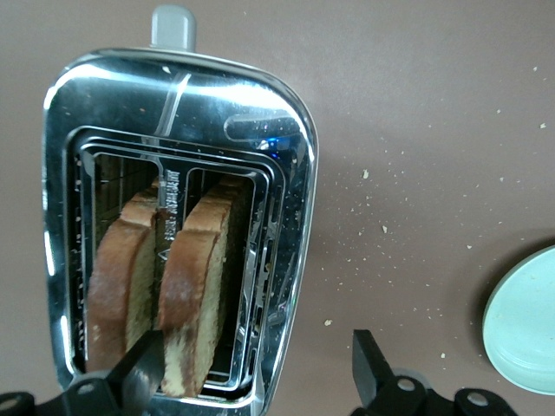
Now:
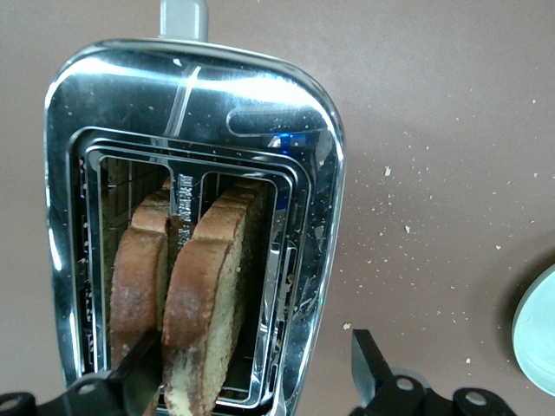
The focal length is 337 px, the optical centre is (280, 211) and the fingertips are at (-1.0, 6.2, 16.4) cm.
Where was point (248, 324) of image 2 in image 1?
[230, 316]
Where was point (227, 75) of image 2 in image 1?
[211, 82]
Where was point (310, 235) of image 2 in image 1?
[285, 226]
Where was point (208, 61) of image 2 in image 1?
[194, 69]
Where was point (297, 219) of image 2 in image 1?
[274, 212]
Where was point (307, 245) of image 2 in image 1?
[282, 236]
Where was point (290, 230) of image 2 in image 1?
[267, 222]
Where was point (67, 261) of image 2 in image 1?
[60, 250]
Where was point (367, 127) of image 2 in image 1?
[346, 133]
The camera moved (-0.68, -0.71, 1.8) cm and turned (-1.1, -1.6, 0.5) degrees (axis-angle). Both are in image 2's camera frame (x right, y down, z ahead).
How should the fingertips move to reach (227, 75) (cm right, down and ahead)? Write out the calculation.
Same point in image 1: (211, 82)
Lens distortion: small
With the camera's turn undone = (211, 82) rotated by (1.1, 1.6, -0.5) degrees = (219, 76)
Shift in x = 219 - 227 = -8 px, too small to triangulate
Depth ≈ 14.6 cm
Right of the camera = (x - centre x) · depth / focal length = (227 - 280) · 14.6 / 337 = -2.3 cm
Down from the camera = (y - centre y) · depth / focal length = (75 - 211) · 14.6 / 337 = -5.9 cm
From the fingertips = (right, down, depth) - fingertips = (-2.3, -5.9, 14.6) - (-1.0, 6.2, 16.4) = (-1.3, -12.1, -1.8) cm
Between the fingers? no
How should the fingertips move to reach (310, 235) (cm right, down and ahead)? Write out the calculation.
Same point in image 1: (285, 226)
Lens distortion: small
With the camera's turn undone = (285, 226) rotated by (1.1, 1.6, -0.5) degrees = (295, 219)
Shift in y = 219 - 235 = -16 px
Pixels from centre = 219 - 211 = 8 px
Depth = (focal length · move down - pixels from centre · move ahead) / shift = (337 · (-0.71) - 8 · 1.8) / (-16) = (-239.27 - 14.4) / (-16) = -253.67 / (-16) = 15.9 cm
Right of the camera = (x - centre x) · depth / focal length = (310 - 280) · 15.9 / 337 = 1.4 cm
Down from the camera = (y - centre y) · depth / focal length = (235 - 211) · 15.9 / 337 = 1.1 cm
From the fingertips = (right, down, depth) - fingertips = (1.4, 1.1, 15.9) - (-1.0, 6.2, 16.4) = (2.4, -5.1, -0.5) cm
Between the fingers? no
